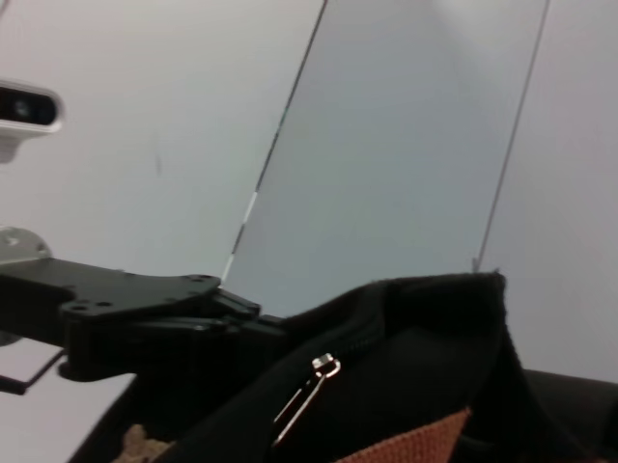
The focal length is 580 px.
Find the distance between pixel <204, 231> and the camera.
90.9 centimetres

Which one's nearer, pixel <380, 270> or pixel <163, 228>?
pixel <380, 270>

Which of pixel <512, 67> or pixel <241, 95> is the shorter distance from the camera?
pixel <512, 67>

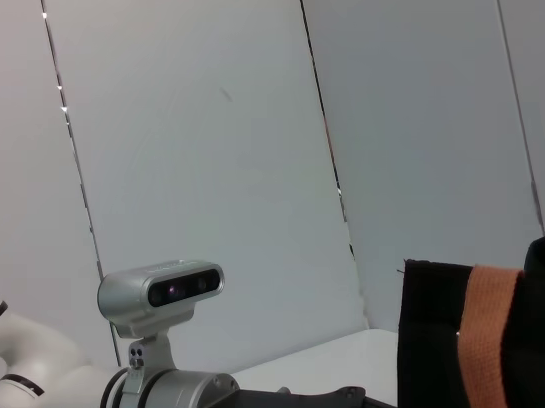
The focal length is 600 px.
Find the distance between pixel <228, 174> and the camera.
99.8 centimetres

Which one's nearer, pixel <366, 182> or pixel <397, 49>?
pixel <397, 49>

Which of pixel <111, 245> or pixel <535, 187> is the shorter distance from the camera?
pixel <535, 187>

